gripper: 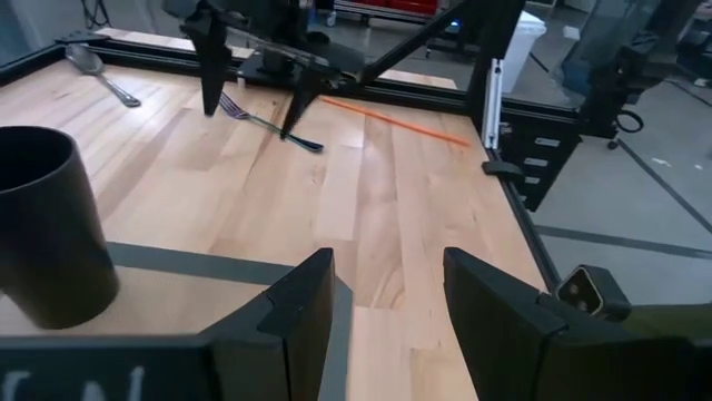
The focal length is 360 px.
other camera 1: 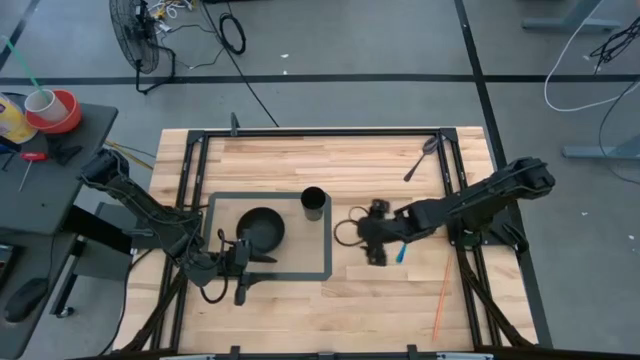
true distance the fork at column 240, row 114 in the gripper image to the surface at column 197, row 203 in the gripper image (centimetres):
21.9
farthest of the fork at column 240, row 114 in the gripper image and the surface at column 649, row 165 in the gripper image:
surface at column 649, row 165 in the gripper image
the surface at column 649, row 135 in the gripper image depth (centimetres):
298.6
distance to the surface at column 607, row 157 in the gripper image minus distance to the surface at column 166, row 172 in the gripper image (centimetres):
210.3
